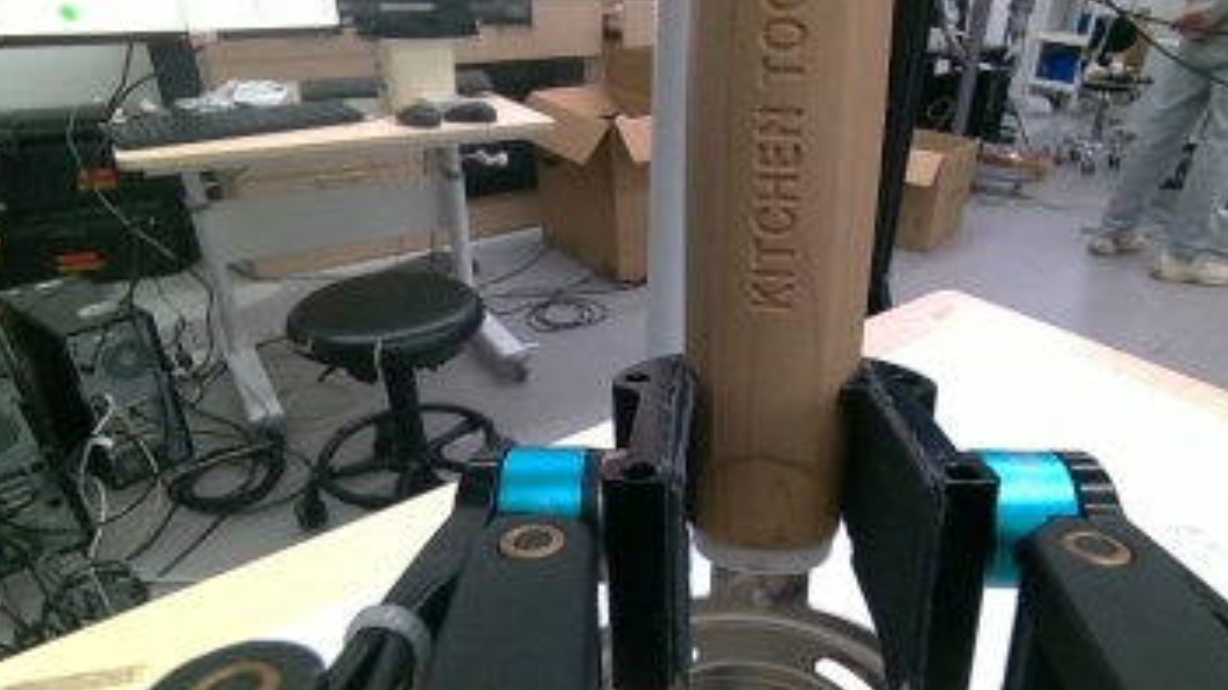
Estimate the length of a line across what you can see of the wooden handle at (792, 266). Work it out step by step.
Physical size ≈ 2.3 cm
Edges: (688, 261), (870, 271)
Size in the image = √((870 − 688)² + (271 − 261)²) = 182 px
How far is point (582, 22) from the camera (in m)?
2.544
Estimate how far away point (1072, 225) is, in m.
3.103
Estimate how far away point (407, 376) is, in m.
1.273
